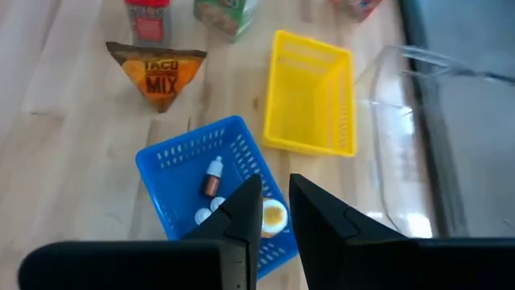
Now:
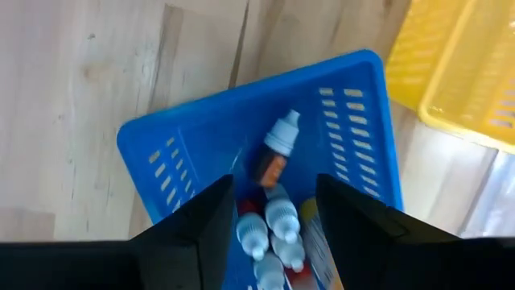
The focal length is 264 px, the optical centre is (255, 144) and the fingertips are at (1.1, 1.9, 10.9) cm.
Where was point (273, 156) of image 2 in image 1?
[213, 179]
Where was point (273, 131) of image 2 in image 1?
[210, 167]
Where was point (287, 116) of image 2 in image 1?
[216, 158]
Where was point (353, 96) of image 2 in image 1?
[240, 139]
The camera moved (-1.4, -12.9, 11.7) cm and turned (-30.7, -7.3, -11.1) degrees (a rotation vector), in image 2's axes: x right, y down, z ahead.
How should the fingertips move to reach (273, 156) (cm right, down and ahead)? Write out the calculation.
In image 1: (213, 179)
Lens distortion: small
Without the rotation = (213, 179) rotated by (30.7, 7.3, 11.1) degrees = (254, 26)
Shift in y = 26 − 156 = -130 px
Pixels from centre = 26 − 144 = -118 px
Depth = (focal length × move down − pixels from centre × move ahead) ÷ shift = (264 × (-12.9) − (-118) × 11.7) ÷ (-130) = (-3405.6 − (-1380.6)) ÷ (-130) = -2025 ÷ (-130) = 15.6 cm
Right of the camera = (x − centre x) × depth ÷ focal length = (273 − 255) × 15.6 ÷ 264 = 1.1 cm
Down from the camera = (y − centre y) × depth ÷ focal length = (156 − 144) × 15.6 ÷ 264 = 0.7 cm
Offset = (right, down, depth) − fingertips = (1.1, 0.7, 15.6) − (1.1, 1.9, 10.9) = (0.0, -1.2, 4.7) cm
Between the fingers? no
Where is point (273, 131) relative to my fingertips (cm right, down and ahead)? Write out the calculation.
In image 1: (210, 167)
Lens distortion: small
Without the rotation = (210, 167) rotated by (30.7, 7.3, 11.1) degrees = (253, 11)
Shift in y = 11 − 131 = -120 px
Pixels from centre = 11 − 144 = -133 px
Depth = (focal length × move down − pixels from centre × move ahead) ÷ shift = (264 × (-12.9) − (-133) × 11.7) ÷ (-120) = (-3405.6 − (-1556.1)) ÷ (-120) = -1849.5 ÷ (-120) = 15.4 cm
Right of the camera = (x − centre x) × depth ÷ focal length = (273 − 255) × 15.4 ÷ 264 = 1.1 cm
Down from the camera = (y − centre y) × depth ÷ focal length = (131 − 144) × 15.4 ÷ 264 = -0.8 cm
Offset = (right, down, depth) − fingertips = (1.1, -0.8, 15.4) − (1.1, 1.9, 10.9) = (0.0, -2.7, 4.5) cm
Between the fingers? no
